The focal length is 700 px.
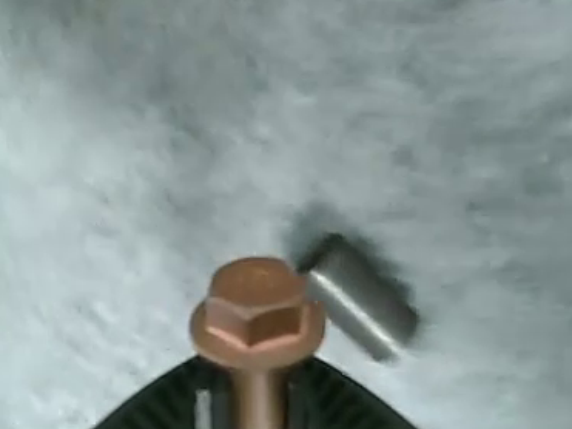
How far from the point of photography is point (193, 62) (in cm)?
14.4

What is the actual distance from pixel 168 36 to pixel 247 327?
0.064 meters

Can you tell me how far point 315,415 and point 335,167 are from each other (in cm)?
6.8

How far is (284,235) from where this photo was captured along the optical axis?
167 millimetres

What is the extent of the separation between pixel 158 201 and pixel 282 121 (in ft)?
0.111

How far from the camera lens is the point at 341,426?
0.337ft

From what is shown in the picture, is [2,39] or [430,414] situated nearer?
[2,39]

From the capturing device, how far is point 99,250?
164 millimetres

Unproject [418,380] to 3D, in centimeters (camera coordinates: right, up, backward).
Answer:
(3.7, -4.7, -19.6)

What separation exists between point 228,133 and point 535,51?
0.068 m

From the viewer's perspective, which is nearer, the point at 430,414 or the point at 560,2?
the point at 560,2

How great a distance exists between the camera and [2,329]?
0.565 ft

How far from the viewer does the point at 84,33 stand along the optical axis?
13.9cm

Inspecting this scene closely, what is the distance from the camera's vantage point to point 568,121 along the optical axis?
0.163 meters

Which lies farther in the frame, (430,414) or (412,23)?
(430,414)

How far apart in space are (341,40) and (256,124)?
2.5 cm

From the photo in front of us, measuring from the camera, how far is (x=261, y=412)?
0.382 ft

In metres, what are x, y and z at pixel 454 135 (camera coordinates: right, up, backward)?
(0.038, 0.018, -0.160)

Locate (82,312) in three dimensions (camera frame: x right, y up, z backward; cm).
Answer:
(-5.0, -2.4, -17.2)

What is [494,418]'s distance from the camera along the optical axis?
0.207 metres

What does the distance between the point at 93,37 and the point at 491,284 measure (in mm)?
114
